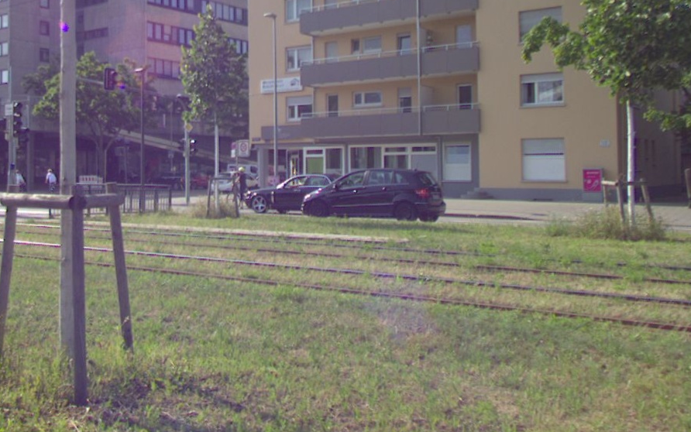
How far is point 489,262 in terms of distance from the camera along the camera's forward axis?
39.0 feet

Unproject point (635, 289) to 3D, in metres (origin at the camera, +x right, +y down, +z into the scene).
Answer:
(3.16, 0.77, 9.71)

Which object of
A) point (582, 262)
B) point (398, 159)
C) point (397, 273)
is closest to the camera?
point (397, 273)

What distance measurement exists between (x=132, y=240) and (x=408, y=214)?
925 cm

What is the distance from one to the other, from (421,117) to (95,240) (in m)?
25.0

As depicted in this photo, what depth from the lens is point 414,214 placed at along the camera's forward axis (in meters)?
22.5

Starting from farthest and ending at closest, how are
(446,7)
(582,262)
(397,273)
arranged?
(446,7)
(582,262)
(397,273)

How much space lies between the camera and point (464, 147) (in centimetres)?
3902

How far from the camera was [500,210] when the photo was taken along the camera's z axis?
103ft

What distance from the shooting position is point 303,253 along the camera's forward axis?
12741 millimetres

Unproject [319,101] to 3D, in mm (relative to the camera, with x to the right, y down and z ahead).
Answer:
(-1407, -6047, 42672)

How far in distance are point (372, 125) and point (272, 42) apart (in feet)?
28.8

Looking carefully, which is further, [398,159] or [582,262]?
[398,159]

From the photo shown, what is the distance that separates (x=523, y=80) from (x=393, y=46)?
732 centimetres

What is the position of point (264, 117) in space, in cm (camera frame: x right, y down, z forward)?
(-464, -549, 4454)

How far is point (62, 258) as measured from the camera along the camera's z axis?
11941 millimetres

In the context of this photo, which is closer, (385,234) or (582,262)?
(582,262)

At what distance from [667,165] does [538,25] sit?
16.4 m

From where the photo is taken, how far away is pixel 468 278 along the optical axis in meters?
10.5

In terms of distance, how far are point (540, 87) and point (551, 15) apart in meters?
3.06

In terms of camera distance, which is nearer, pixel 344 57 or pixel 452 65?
pixel 452 65

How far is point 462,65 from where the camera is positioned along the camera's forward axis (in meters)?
37.1

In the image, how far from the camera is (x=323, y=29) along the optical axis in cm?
4057
